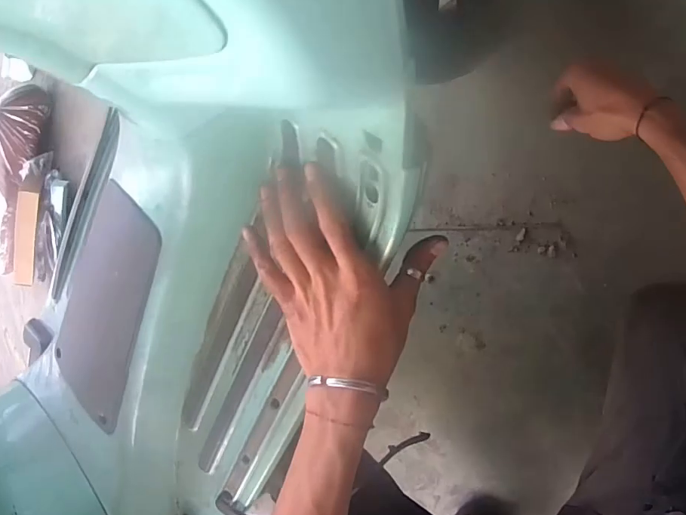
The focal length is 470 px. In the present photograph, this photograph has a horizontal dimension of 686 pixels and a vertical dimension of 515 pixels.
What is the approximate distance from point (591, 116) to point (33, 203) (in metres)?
1.42

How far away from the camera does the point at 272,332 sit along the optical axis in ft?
1.27

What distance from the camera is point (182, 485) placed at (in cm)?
45.5

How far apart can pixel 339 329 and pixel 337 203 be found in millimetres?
86

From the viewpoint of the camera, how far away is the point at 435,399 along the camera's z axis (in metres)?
0.70

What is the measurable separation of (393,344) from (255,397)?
14.7cm

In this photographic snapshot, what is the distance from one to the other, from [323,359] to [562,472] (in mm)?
521

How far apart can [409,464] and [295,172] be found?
1.975 feet

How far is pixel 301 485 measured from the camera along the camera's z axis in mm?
315

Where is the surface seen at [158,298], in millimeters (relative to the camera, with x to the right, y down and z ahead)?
(-158, 33, 376)

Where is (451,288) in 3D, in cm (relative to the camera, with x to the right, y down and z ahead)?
(16.1, 4.6, 67.8)

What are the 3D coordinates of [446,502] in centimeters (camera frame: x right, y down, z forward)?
(16.8, 41.8, 70.2)

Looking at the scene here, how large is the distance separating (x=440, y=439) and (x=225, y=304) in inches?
18.38

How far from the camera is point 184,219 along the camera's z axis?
13.92 inches

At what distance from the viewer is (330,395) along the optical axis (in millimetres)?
323

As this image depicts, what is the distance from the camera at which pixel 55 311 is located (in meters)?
0.57

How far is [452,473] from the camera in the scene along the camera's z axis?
697 millimetres

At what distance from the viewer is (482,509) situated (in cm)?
67.4
